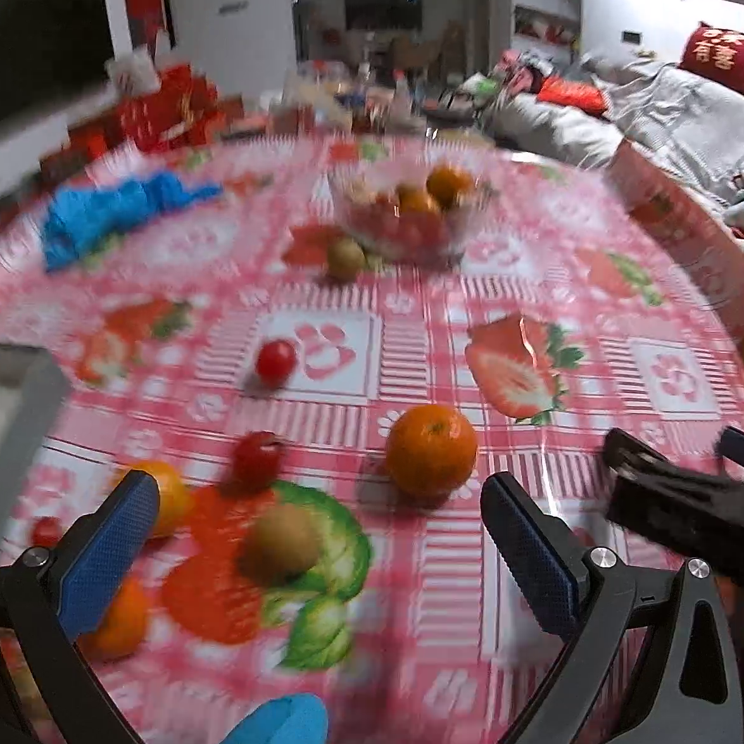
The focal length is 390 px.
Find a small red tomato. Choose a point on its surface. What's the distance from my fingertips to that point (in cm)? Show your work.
Where the fingertips would meet: at (318, 463), depth ≈ 13.1 cm
Small red tomato: at (278, 358), depth ≈ 19.7 cm
Forward = object depth − fingertip depth = 19.7 − 13.1 = 6.6 cm
Right of the fingertips ≈ -2.0 cm
Down from the fingertips ≈ -3.6 cm
Straight-line distance = √(forward² + right² + down²) = √(6.6² + (-2.0)² + (-3.6)²) = 7.8 cm
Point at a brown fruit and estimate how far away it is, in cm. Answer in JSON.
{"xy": [282, 547], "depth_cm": 12.8}
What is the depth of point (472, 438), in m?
0.145
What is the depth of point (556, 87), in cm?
150.7
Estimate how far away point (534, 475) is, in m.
0.157
